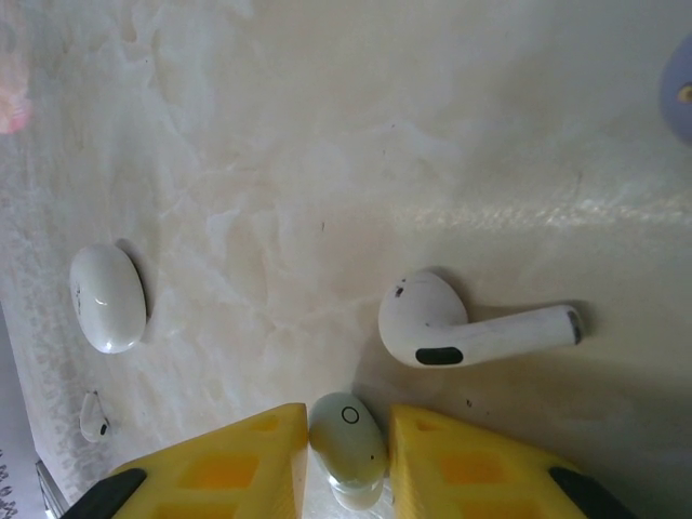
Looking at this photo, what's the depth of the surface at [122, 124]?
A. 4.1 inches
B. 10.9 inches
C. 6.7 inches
C
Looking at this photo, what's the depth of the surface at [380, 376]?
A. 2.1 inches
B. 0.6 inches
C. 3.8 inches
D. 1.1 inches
C
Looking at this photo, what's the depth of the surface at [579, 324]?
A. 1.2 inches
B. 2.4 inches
B
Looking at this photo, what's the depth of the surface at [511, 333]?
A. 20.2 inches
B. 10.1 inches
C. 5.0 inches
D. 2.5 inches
D
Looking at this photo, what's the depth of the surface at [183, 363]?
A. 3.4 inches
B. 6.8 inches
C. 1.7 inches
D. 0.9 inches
B
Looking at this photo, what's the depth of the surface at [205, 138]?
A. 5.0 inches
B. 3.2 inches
A
